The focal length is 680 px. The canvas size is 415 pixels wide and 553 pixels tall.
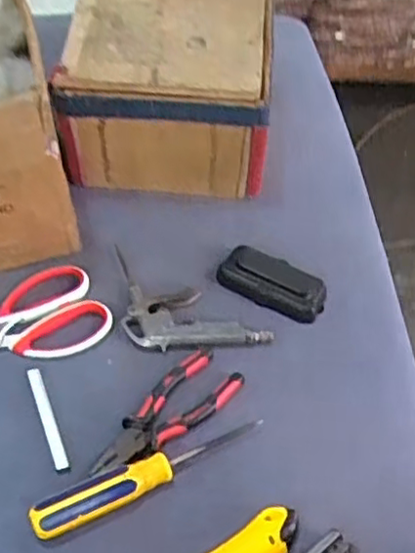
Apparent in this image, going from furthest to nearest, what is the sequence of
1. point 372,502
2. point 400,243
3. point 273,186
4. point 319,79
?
point 400,243, point 319,79, point 273,186, point 372,502

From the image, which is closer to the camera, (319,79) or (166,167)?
(166,167)

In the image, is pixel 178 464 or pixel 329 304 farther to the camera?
pixel 329 304

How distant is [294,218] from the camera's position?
73.5cm

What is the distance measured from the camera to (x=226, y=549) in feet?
1.67

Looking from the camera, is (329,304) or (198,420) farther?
(329,304)

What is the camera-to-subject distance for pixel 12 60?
66.5cm

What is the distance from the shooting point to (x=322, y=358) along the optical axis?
0.65 metres

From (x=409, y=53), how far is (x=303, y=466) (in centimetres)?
165.9

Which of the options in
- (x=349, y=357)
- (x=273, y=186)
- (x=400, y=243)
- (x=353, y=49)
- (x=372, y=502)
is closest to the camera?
(x=372, y=502)

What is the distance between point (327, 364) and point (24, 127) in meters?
0.34

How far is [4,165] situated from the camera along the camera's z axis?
1.949 feet

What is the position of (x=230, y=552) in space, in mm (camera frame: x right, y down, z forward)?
(18, 213, 506)

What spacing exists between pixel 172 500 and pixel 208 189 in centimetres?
37.3

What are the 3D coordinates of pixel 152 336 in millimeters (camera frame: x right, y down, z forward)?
(-51, 57, 637)

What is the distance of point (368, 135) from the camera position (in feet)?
5.79

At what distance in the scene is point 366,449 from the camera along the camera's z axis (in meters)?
0.59

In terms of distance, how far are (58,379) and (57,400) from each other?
21 mm

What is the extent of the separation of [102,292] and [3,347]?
106 millimetres

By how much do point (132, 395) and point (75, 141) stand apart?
28.7 cm

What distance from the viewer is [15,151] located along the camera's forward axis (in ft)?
1.93

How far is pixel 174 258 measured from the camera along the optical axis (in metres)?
0.73

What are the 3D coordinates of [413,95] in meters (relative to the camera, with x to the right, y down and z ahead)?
(0.616, -0.539, 2.046)
